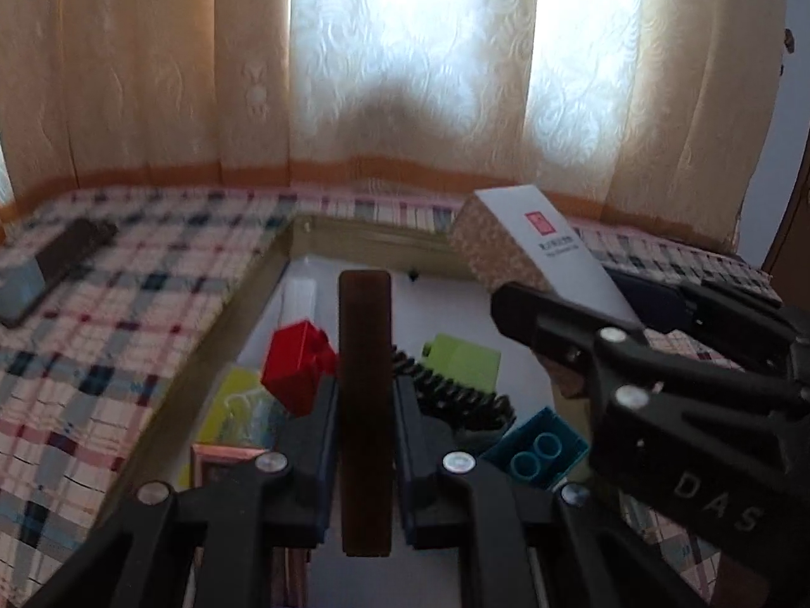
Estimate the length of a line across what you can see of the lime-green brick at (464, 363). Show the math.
Actual size ~ 4.2 cm
Edges: (422, 350), (497, 374)
Size in the image = sqrt((497 - 422)**2 + (374 - 350)**2) = 79 px
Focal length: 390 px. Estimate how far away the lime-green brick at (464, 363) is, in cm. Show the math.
Distance = focal length * actual size / size in the image = 390 * 4.2 / 79 = 20.7 cm
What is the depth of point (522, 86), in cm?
35.4
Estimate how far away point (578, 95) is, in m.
0.356
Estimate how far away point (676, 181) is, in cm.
41.1
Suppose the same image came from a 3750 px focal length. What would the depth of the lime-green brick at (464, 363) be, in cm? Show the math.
Distance = focal length * actual size / size in the image = 3750 * 4.2 / 79 = 199.4 cm
